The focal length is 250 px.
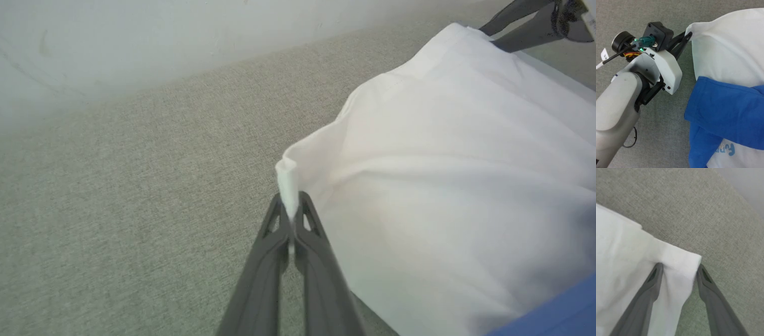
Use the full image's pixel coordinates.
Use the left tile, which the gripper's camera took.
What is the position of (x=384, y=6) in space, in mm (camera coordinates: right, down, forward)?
(136, -255, 380)

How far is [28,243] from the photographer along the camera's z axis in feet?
0.455

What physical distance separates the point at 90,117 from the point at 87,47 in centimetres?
12.8

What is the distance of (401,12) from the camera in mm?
403

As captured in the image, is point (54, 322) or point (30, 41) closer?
point (54, 322)

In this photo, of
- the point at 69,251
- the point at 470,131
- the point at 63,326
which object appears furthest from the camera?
the point at 470,131

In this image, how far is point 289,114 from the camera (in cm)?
20.0

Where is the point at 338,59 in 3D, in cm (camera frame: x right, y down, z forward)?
(4.1, -11.1, 25.0)

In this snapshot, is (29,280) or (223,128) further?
(223,128)

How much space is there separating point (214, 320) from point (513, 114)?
0.259 m

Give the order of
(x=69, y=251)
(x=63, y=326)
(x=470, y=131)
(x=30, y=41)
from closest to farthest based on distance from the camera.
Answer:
1. (x=63, y=326)
2. (x=69, y=251)
3. (x=470, y=131)
4. (x=30, y=41)

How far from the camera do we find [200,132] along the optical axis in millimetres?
190

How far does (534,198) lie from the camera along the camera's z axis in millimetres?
153

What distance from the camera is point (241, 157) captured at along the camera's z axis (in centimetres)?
17.5

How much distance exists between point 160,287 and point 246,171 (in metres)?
0.080

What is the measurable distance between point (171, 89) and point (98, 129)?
6.8 centimetres

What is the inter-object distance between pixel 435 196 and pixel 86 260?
20.6cm

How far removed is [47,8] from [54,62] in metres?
0.067

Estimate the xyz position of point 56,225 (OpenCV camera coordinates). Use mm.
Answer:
(-146, 35, 145)

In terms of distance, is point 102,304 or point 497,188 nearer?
point 102,304

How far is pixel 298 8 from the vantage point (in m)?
0.326

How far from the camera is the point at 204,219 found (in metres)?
0.148

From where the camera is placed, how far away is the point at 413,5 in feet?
1.316
